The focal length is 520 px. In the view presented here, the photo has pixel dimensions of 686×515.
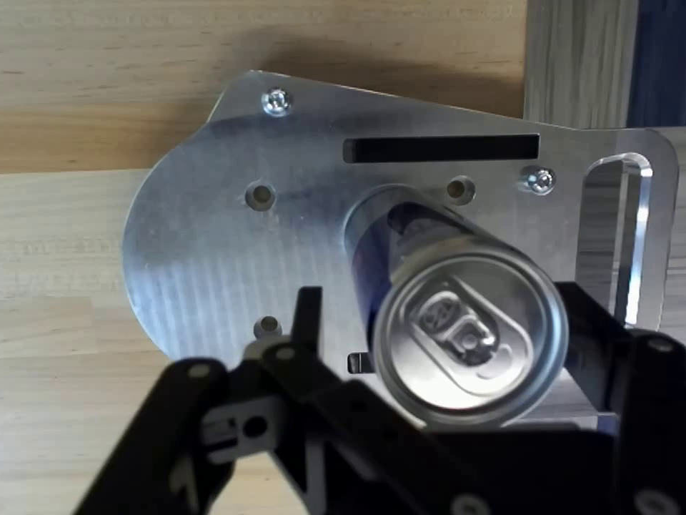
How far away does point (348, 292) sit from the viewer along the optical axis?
27.2 cm

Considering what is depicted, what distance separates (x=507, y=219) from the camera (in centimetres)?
26.5

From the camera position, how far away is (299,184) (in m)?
0.256

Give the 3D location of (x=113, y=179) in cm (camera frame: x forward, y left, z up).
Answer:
(27.0, 11.9, 4.0)

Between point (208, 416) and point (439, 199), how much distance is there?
18.3cm

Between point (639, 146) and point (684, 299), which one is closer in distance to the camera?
point (639, 146)

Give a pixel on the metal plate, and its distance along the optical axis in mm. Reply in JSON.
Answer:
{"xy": [200, 229], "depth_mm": 260}

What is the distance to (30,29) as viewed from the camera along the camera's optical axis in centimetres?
25.1

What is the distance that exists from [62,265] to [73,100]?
8.7 centimetres

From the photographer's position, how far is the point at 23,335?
289 mm

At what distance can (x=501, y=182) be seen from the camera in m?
0.261

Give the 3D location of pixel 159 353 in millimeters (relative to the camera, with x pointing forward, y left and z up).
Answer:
(295, 104, -54)

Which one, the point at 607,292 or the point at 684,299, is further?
the point at 684,299

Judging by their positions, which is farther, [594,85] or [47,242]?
[594,85]

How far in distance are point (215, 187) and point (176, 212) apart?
0.91 inches

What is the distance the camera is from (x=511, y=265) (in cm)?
13.5

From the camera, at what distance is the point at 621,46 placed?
3.236 feet

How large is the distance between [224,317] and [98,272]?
75 millimetres
